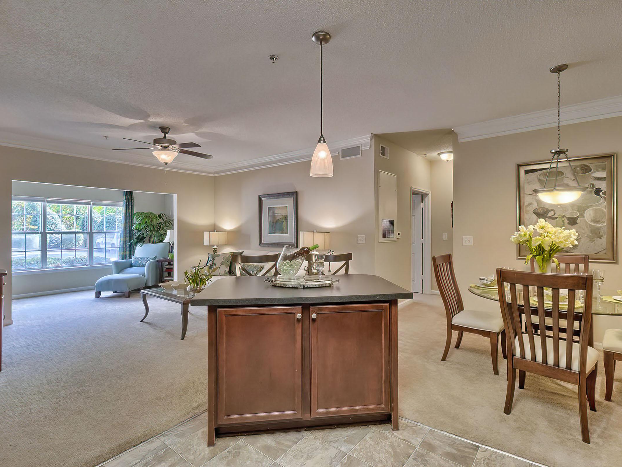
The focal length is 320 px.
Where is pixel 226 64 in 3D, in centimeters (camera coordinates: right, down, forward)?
(-68, -136, 265)

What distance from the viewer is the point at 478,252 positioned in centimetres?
406

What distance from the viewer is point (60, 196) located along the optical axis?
687 cm

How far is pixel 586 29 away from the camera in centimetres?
211

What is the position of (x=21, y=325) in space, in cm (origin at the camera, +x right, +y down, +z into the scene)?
(-380, 121, 444)

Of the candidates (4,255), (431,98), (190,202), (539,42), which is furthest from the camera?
(190,202)

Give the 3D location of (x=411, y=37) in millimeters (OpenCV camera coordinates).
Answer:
(699, -1363, 2230)

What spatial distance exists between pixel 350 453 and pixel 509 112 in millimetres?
3777

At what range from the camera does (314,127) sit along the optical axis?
4.24 meters

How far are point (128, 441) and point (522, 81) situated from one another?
4052mm

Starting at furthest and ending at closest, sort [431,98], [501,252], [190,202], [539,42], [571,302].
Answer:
[190,202] → [501,252] → [431,98] → [539,42] → [571,302]

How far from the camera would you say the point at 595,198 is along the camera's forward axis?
3280 mm

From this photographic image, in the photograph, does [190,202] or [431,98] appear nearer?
[431,98]

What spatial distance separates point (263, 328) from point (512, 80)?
298 cm

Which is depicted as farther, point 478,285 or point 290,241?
point 290,241

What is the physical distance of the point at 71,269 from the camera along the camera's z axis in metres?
6.94

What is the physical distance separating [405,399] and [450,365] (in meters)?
0.80

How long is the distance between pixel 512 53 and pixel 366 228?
8.86 feet

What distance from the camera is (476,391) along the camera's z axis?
2.46 meters

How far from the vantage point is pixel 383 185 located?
476cm

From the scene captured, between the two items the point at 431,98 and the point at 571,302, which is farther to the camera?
the point at 431,98

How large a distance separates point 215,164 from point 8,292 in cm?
371

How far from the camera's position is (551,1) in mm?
1856
